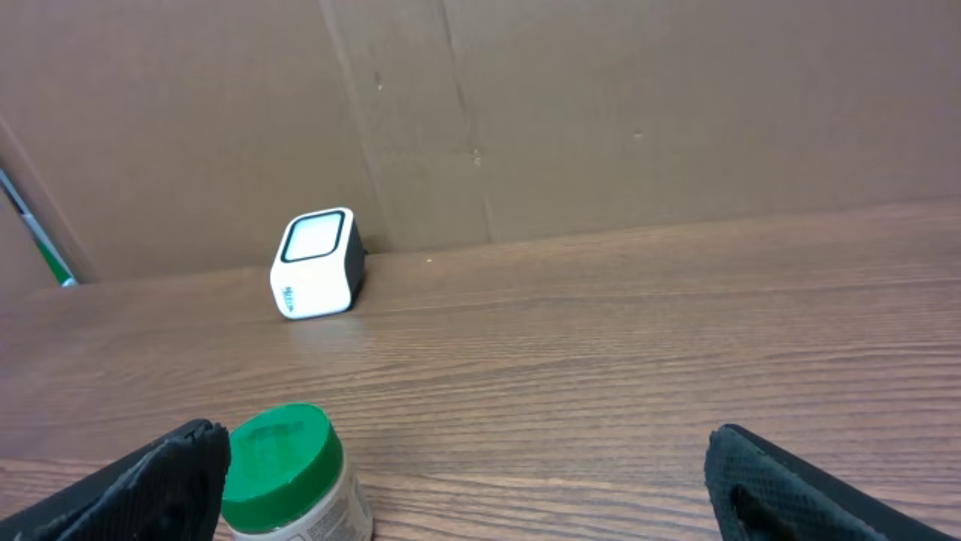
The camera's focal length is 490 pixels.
Query: To be horizontally centred in the wrist-camera photo, does the white barcode scanner need to move right or left?
Result: right
Query: With the white barcode scanner as the destination, does the jar travel closer to the camera or farther from the camera?
Result: farther
Query: Which lateral direction should the jar be displaced in so that it is horizontally centred in the frame, the camera remaining stationary?
Result: right
